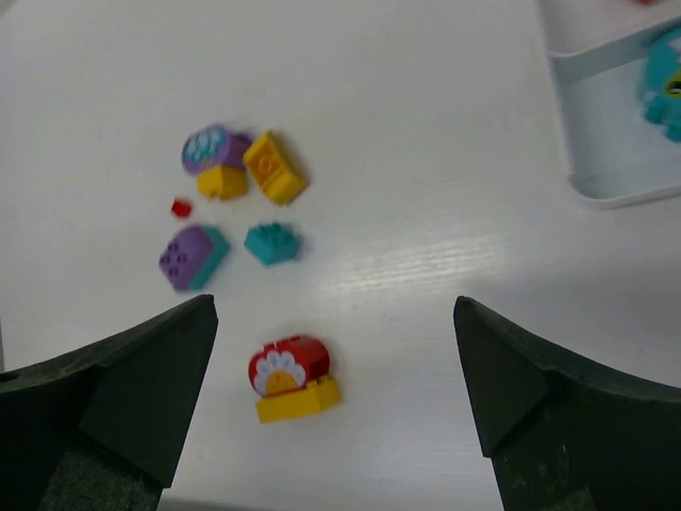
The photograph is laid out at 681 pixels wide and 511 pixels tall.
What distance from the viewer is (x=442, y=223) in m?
0.30

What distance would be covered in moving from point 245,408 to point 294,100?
28.6 centimetres

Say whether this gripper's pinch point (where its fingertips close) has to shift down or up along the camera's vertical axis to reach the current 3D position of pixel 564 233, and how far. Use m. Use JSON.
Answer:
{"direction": "up", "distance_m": 0.031}

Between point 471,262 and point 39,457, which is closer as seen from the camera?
point 39,457

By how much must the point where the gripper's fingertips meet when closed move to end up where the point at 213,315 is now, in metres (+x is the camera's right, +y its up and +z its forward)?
(-0.044, -0.004, 0.002)

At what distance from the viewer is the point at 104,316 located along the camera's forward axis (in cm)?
49.8

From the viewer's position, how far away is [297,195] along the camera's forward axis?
1.195 ft

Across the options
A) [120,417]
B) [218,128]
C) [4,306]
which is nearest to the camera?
[120,417]

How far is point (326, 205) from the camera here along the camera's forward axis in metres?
0.35

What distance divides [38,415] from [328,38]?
0.35 m

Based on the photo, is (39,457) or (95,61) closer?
(39,457)

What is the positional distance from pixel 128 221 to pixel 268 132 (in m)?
0.23

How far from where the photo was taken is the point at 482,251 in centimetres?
28.9

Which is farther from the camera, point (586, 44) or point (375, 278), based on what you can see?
point (375, 278)

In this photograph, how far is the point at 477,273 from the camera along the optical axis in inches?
11.44

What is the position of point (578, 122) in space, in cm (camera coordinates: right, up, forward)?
(14.3, 8.1, 25.9)

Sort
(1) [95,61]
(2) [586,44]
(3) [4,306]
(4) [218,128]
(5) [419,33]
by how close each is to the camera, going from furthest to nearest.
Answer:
1. (3) [4,306]
2. (1) [95,61]
3. (4) [218,128]
4. (5) [419,33]
5. (2) [586,44]

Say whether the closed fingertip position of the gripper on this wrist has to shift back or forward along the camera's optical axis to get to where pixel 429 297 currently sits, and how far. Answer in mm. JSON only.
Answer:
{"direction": "forward", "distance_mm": 158}

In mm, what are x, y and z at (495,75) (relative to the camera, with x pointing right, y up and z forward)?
(100, 122, 286)

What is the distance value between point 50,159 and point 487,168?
0.58 metres

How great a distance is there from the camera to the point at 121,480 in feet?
0.29

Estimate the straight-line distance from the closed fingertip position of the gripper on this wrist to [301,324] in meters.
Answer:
0.22

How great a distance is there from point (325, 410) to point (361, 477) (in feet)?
0.19

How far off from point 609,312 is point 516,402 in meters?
0.20

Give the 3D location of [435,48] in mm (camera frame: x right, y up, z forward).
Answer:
(63, 151, 307)

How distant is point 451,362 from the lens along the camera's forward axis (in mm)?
298

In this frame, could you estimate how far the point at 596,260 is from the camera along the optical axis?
25.6cm
